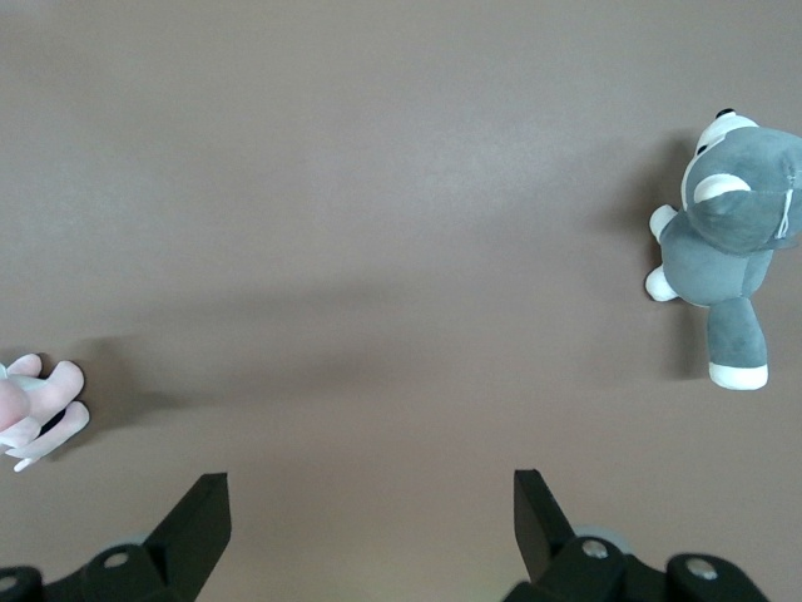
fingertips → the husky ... 436 millimetres
